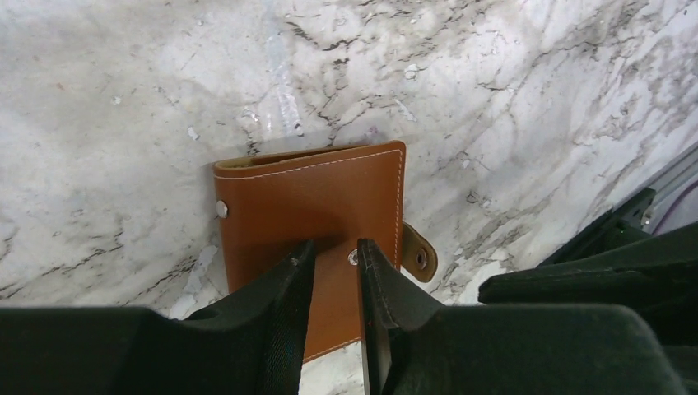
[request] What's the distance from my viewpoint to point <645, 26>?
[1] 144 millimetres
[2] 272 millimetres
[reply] 2
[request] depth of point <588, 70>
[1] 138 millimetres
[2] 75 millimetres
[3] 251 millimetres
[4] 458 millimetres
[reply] 3
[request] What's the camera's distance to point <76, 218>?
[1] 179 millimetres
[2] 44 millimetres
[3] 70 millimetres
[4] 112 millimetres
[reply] 4
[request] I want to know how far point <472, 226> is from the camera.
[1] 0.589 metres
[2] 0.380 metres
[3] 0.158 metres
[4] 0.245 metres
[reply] 4
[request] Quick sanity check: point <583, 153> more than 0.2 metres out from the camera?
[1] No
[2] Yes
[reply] 2
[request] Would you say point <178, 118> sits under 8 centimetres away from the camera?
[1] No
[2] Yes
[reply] 1
